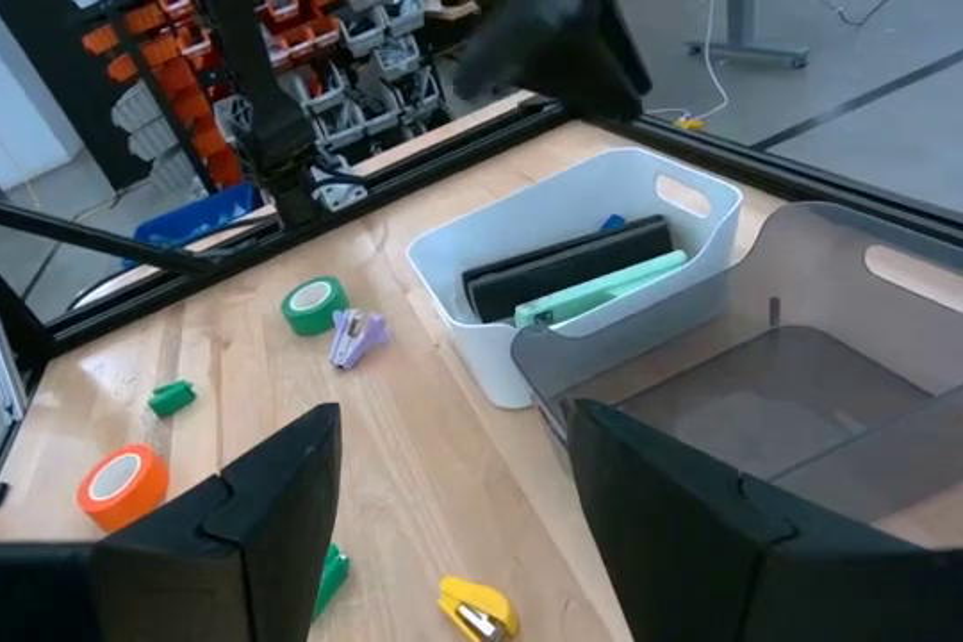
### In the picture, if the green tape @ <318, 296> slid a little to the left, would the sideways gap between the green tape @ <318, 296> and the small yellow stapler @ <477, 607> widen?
yes

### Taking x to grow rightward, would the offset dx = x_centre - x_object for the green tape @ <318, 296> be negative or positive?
positive

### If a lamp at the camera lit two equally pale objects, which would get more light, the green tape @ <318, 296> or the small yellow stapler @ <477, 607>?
the small yellow stapler

